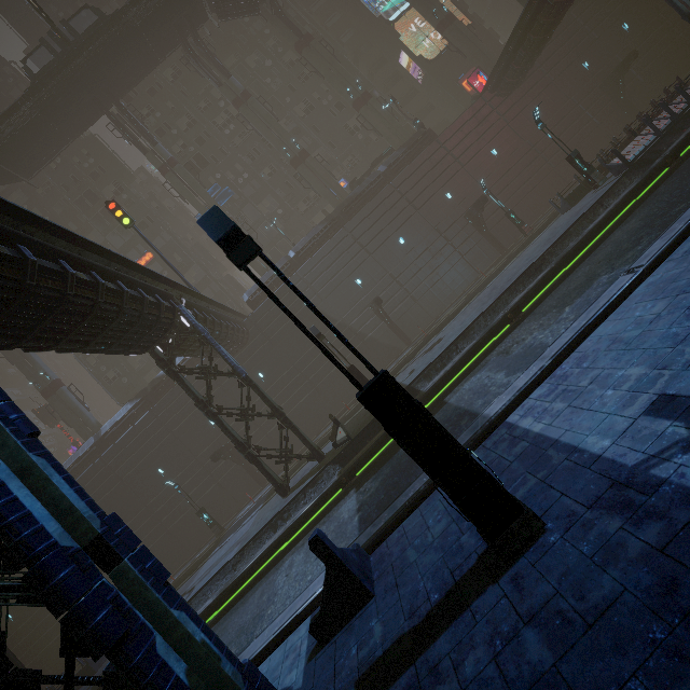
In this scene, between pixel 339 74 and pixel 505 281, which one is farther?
pixel 339 74

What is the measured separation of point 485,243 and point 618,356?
2954cm

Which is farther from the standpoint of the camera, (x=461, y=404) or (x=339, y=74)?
(x=339, y=74)

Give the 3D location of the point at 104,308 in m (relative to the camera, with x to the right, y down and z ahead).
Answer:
(-8.66, -1.30, 12.40)

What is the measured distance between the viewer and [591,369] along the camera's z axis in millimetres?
5664

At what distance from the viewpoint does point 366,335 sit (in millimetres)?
31250

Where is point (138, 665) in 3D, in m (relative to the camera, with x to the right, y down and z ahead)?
(-2.43, 3.77, 4.05)

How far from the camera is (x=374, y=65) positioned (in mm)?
46969

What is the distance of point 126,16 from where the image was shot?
3094 centimetres

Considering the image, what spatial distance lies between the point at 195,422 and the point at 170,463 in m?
4.25

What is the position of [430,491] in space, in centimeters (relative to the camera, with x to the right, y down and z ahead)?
(199, 339, 801)

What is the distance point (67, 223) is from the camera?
43.2 metres

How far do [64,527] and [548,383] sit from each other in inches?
318

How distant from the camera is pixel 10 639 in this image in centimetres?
2980

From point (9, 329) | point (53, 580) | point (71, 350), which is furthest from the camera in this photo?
point (71, 350)

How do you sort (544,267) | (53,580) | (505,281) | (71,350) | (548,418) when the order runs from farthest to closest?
(505,281), (544,267), (71,350), (548,418), (53,580)

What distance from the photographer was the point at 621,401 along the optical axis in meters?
4.53

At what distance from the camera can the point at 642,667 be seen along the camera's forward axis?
92.4 inches

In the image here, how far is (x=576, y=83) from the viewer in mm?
32719

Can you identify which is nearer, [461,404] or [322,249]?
[461,404]

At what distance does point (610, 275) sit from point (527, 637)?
11.8 m

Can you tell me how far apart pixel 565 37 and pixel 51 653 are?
72.6 meters

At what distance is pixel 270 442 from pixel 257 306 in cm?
1236
